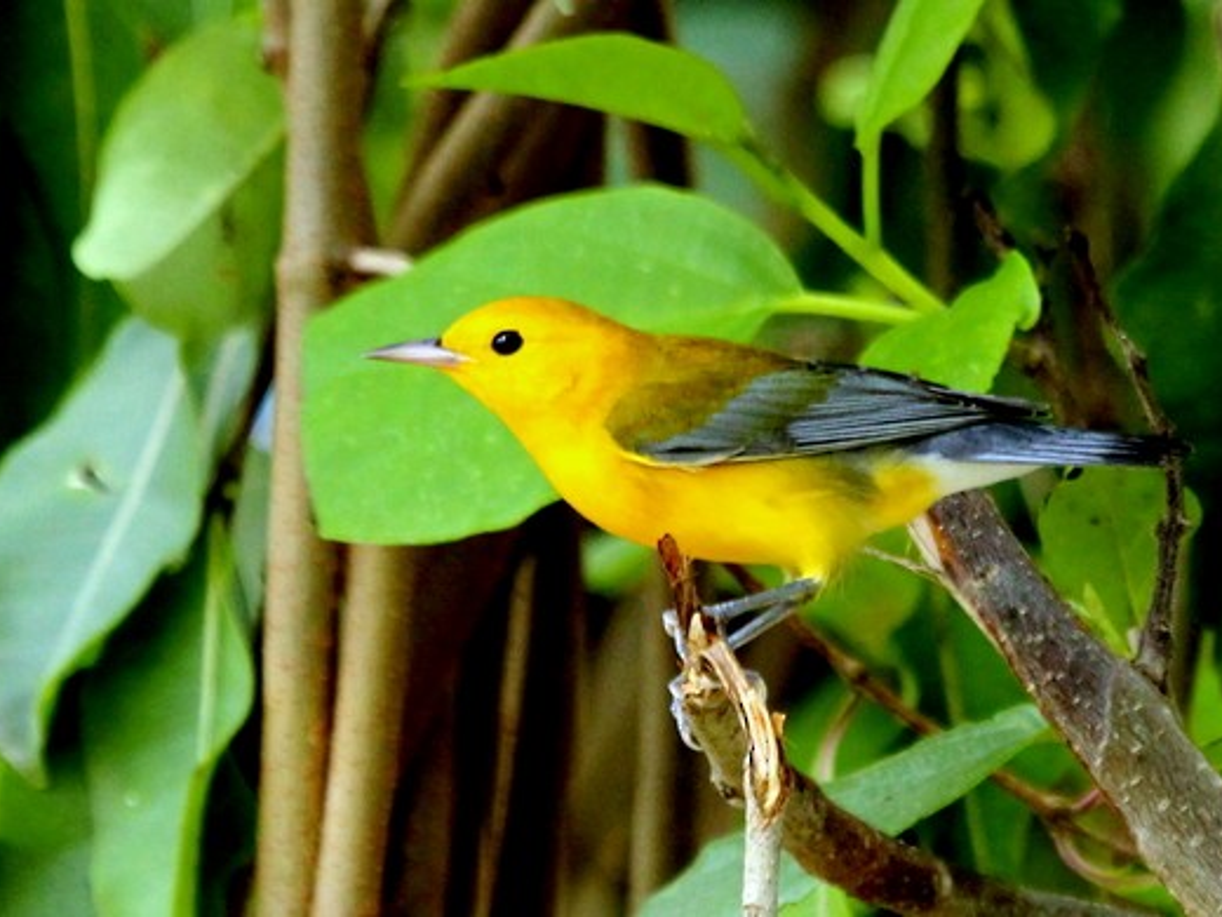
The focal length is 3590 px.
Q1. distance camera the brown branch at (1171, 530)
Report lengths in centimetres. Number only.
A1. 55.4

Q2. What's the distance to the prothonotary warbler at (743, 438) from the camera position (centimetres)? Number only.
A2. 62.2

Q3. Is pixel (628, 266) in excess of 100 centimeters from the lens?
A3. No.

